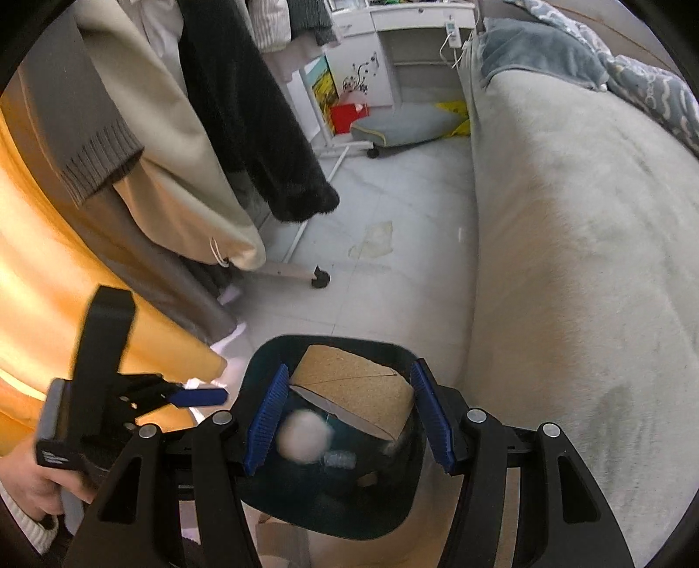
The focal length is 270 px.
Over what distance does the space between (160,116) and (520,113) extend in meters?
0.51

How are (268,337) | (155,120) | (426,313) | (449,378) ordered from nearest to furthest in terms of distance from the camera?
(155,120), (449,378), (426,313), (268,337)

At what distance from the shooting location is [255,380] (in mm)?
322

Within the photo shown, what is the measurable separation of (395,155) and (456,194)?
1.155ft

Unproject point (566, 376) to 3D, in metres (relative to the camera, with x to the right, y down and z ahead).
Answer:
(0.135, 0.051, 0.121)

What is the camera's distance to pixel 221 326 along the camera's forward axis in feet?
2.14

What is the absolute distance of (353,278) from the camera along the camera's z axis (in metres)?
0.70

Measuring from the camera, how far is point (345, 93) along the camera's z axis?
114.3cm

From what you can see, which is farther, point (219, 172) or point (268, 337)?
point (268, 337)

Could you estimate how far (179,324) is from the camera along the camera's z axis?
22.30 inches

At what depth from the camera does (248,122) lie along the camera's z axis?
0.957ft

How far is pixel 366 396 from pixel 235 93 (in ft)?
1.21

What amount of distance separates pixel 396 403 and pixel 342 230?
2.473ft

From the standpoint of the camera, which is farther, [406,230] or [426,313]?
[406,230]

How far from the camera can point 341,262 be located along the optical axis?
741mm

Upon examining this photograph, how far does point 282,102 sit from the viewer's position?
0.925ft

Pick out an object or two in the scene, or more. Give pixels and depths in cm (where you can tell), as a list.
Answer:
- brown cardboard roll [358, 393]: 9.7 cm
- black coat [262, 131]: 30.5 cm
- orange curtain [35, 262]

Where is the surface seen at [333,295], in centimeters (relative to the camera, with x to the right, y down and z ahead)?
(-3.9, 0.3, 68.8)
